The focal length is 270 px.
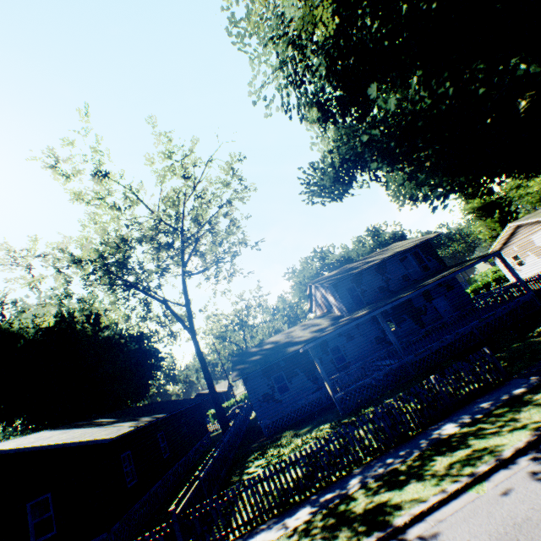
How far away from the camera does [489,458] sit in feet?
20.9

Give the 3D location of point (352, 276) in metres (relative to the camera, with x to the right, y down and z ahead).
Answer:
(7.17, 0.56, 23.78)

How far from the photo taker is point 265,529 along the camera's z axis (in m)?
8.01

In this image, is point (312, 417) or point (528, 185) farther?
point (528, 185)

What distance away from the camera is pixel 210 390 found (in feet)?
91.6

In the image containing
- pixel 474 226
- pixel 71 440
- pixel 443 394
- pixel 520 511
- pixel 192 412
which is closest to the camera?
pixel 520 511

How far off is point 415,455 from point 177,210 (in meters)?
26.9

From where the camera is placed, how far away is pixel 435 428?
8922 mm

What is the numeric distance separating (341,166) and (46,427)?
4740 centimetres

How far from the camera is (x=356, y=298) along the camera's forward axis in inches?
920

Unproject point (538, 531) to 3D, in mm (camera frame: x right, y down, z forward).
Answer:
(4341, 4218, 4375)

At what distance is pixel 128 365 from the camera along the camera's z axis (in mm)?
32094

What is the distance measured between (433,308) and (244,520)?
20879 mm

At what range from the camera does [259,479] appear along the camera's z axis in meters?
8.98

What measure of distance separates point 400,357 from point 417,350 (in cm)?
121

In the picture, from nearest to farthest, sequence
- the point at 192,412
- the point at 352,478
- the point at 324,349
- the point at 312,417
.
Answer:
1. the point at 352,478
2. the point at 312,417
3. the point at 324,349
4. the point at 192,412

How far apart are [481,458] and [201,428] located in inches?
1103

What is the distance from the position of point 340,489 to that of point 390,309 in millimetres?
17011

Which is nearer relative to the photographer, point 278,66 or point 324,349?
point 278,66

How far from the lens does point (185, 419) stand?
82.9ft

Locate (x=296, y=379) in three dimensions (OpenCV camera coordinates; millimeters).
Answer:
(1991, 8454, 20891)

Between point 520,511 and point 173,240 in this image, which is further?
point 173,240

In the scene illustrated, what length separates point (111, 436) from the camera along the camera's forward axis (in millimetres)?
12531
